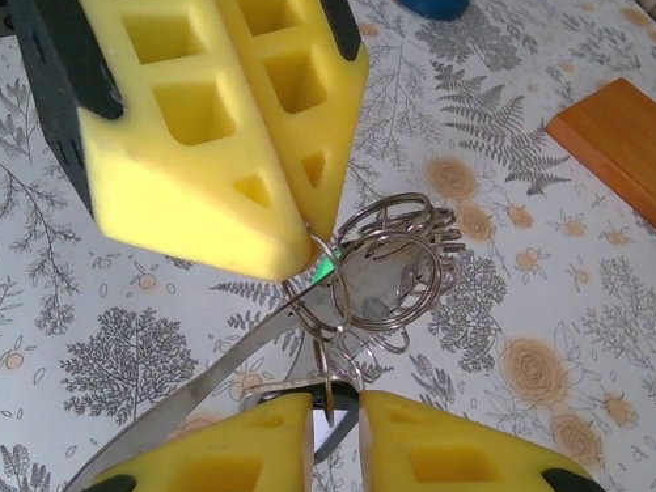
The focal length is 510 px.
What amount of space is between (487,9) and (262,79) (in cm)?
52.6

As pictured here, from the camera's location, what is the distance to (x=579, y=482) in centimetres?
6.2

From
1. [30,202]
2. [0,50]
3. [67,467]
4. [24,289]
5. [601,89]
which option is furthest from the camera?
[601,89]

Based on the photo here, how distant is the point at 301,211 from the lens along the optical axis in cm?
8.3

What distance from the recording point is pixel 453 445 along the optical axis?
7.2cm

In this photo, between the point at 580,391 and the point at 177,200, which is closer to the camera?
the point at 177,200

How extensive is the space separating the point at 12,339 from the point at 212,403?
103mm

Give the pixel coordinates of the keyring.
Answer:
(392,259)

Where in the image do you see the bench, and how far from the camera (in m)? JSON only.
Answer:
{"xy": [67, 342], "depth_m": 0.257}

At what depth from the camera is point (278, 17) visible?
8.8 cm

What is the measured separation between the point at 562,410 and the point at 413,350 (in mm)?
92

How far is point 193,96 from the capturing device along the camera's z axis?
0.251ft

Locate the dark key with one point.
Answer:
(328, 401)

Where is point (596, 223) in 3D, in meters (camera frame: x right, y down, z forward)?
(0.203, -0.017, 0.383)

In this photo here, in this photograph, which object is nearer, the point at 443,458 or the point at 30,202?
the point at 443,458

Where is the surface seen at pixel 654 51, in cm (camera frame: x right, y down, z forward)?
(36.3, -21.6, 55.0)

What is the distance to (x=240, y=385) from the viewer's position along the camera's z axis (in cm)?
26.4

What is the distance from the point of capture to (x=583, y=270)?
355 millimetres

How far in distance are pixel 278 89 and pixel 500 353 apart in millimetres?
261

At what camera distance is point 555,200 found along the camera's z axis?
0.386 metres
